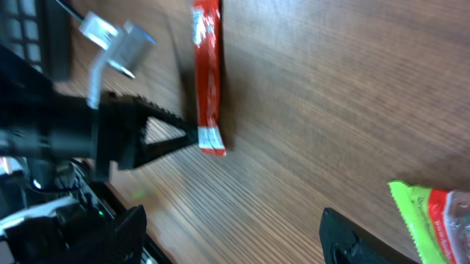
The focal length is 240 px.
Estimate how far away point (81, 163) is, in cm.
49.8
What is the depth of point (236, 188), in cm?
25.8
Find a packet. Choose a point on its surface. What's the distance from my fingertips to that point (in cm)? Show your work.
Where the fingertips would meet: pixel (232, 218), depth: about 9.5 cm
Packet: pixel (206, 13), depth: about 22.1 cm
Forward = object depth - fingertip depth = 22.1 - 9.5 = 12.6 cm
Right of the fingertips: about -2.4 cm
Down from the fingertips: about -14.5 cm
Straight-line distance = sqrt(forward^2 + right^2 + down^2) = sqrt(12.6^2 + (-2.4)^2 + (-14.5)^2) = 19.4 cm
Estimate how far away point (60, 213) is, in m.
0.420
